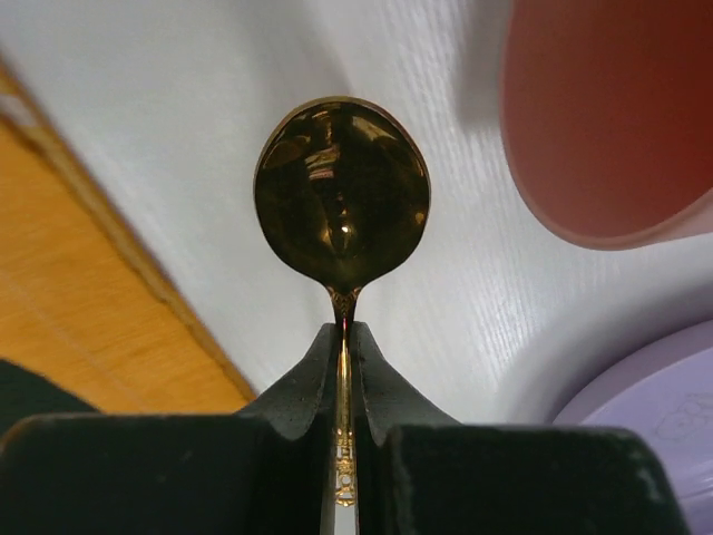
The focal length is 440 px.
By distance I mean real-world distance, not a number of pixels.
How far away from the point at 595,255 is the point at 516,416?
104mm

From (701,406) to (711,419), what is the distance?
1.8 centimetres

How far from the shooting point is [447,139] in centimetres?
14.4

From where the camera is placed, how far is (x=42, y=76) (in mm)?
123

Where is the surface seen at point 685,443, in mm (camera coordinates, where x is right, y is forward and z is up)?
(197, 258, -102)

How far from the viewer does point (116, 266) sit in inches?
6.25

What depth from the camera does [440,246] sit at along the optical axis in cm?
16.8

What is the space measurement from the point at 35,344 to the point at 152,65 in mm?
127

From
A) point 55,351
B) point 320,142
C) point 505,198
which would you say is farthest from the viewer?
point 55,351

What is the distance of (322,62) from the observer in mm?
127

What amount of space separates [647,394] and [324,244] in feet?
0.679

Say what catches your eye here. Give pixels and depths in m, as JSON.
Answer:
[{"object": "bare table", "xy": [223, 100], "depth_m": 0.131}, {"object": "spoon", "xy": [342, 195], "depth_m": 0.116}]

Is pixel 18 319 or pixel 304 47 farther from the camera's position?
pixel 18 319

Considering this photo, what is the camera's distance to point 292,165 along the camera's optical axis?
11.3cm

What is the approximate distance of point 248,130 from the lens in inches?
5.39

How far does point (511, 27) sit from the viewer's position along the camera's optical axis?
0.399 feet

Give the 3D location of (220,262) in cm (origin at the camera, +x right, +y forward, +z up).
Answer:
(-5.1, 16.4, 0.3)

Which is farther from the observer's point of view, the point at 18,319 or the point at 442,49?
the point at 18,319
